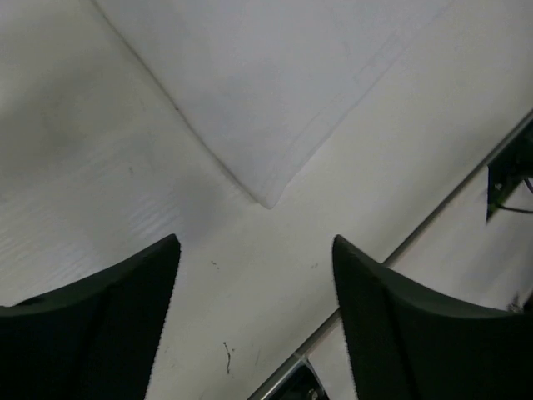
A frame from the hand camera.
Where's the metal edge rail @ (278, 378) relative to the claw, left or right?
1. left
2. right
2
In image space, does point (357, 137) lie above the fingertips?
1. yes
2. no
1
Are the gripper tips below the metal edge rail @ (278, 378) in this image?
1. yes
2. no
2
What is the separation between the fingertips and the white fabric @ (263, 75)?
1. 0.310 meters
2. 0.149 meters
2
